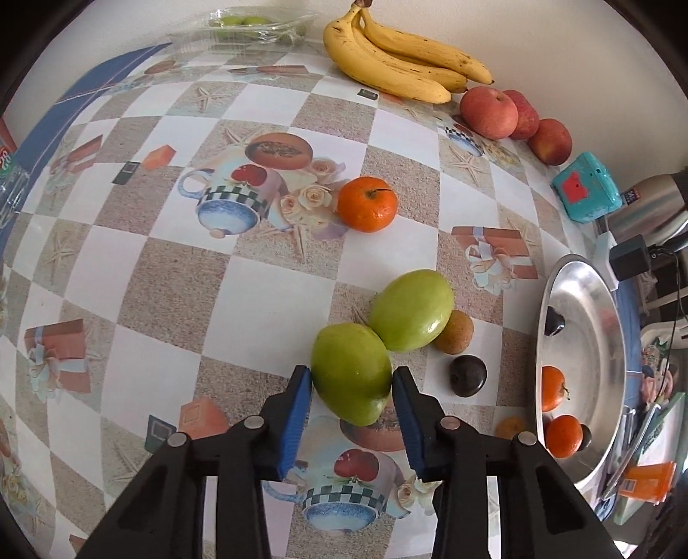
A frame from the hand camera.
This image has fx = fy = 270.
Q: From the camera's viewpoint, is pixel <238, 241> closer in than pixel <298, 410>? Reply YES or NO.
A: NO
Q: From the camera's viewpoint, is pixel <177, 307> closer in than pixel <452, 219>? Reply YES or NO.
A: YES
Q: From the camera's viewpoint, is pixel <314, 294> closer in than pixel <493, 278>? Reply YES or NO.
A: YES
Q: Guess how far pixel <443, 326> is from the lens. I need it in centimeters.
A: around 13.2 centimeters
Q: Based on this photo, what's the distance between pixel <314, 294> and pixel <177, 307> in centimeters?
A: around 8.3 centimeters
Q: How far is pixel <298, 410> to pixel <238, 241> in centimeters?
A: around 10.7 centimeters
